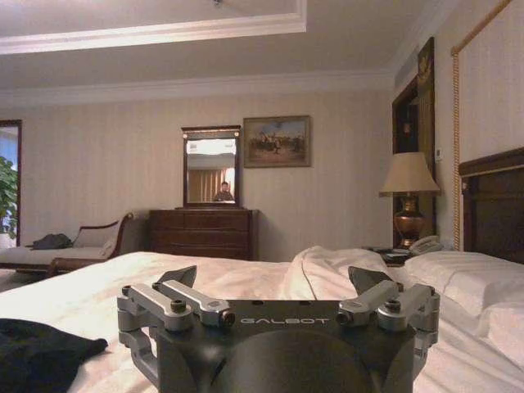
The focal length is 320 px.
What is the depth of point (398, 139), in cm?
331.0
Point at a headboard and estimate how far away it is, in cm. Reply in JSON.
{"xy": [492, 178], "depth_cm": 157.7}
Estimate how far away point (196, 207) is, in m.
3.699
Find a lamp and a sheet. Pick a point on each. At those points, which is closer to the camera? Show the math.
Lamp: at (408, 179), depth ≈ 215.9 cm
Sheet: at (75, 302), depth ≈ 100.7 cm
Compare the depths: 100.7 < 215.9
Closer to the camera: sheet
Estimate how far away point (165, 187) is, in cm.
379.3
